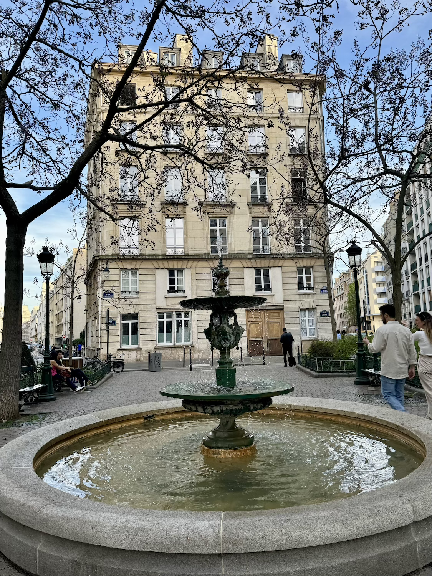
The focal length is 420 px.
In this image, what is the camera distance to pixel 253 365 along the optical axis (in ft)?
72.1

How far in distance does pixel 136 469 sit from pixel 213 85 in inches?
341

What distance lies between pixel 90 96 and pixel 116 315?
51.1 ft

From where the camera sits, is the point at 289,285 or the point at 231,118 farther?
the point at 289,285

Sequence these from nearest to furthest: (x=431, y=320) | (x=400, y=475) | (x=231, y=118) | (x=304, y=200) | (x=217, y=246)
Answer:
(x=400, y=475), (x=431, y=320), (x=231, y=118), (x=304, y=200), (x=217, y=246)

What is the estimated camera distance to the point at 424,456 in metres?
4.72

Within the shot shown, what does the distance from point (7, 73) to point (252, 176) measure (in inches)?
933

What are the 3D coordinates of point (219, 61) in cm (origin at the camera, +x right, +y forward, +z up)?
(9, 1070, 576)

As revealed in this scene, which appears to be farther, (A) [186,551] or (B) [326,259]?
(B) [326,259]

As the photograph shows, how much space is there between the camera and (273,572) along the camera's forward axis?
2707 mm

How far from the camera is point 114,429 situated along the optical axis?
6.88m

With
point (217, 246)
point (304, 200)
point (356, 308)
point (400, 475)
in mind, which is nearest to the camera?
point (400, 475)

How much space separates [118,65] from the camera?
35.1 feet

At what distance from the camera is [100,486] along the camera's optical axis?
456 cm

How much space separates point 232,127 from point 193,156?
122 cm

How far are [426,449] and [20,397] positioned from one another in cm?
1070

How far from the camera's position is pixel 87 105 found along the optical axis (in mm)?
12570

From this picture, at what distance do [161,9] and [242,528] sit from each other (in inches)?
372

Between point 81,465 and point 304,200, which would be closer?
point 81,465

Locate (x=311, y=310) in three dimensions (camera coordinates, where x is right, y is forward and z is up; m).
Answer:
(6.97, 30.72, -1.61)

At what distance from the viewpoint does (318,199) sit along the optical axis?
14.6 m

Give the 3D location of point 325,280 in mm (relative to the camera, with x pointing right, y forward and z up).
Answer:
(8210, 31609, 591)

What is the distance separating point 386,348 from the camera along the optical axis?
712 cm
